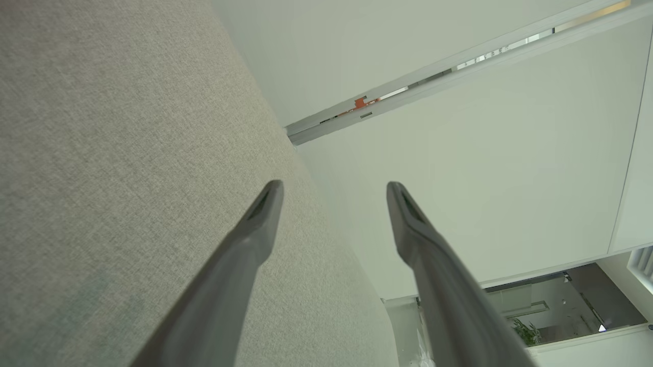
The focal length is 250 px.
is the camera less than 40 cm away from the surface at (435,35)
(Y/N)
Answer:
N.
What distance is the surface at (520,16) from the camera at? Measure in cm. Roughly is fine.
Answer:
Around 57 cm.
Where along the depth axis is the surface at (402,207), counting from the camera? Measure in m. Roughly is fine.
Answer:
Around 0.09 m.
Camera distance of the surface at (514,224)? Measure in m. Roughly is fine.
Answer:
Around 0.92 m.
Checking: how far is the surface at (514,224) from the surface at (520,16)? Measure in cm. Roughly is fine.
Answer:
Around 71 cm.
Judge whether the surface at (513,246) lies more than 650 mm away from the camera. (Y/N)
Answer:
Y.
